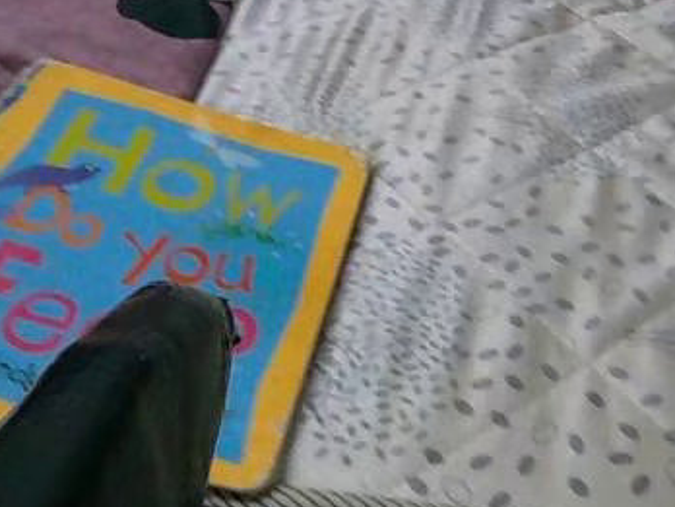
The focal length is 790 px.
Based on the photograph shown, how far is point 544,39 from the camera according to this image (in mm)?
472

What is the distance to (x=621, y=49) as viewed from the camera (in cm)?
46.2

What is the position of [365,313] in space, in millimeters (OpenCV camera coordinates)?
(12, 25, 328)

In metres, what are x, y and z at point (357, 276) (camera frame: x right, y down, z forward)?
(0.009, 0.010, 0.343)

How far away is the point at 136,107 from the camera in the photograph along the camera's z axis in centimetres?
38.9

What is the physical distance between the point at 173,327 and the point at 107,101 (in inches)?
12.90

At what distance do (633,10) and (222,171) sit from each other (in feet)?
0.981

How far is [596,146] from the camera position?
399 mm

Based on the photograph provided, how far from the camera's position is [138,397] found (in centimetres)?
7.2

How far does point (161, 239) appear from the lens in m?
0.336

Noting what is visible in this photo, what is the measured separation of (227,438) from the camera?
0.278 m

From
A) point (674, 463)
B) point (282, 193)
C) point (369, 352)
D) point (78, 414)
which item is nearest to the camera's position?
point (78, 414)

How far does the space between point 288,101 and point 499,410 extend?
0.723ft

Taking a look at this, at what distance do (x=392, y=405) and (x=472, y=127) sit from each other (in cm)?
17.7

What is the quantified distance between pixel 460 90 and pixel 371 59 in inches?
2.31

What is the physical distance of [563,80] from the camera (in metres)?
0.440

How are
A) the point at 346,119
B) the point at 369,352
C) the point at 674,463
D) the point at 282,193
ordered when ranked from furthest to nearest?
the point at 346,119, the point at 282,193, the point at 369,352, the point at 674,463

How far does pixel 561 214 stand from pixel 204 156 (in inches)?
6.63

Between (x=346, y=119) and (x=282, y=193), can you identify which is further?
(x=346, y=119)

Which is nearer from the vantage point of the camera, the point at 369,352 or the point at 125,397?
the point at 125,397

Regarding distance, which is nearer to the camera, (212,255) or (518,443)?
(518,443)

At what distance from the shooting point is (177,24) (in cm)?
45.8

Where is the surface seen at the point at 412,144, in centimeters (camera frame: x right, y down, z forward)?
(3.9, -5.5, 40.4)
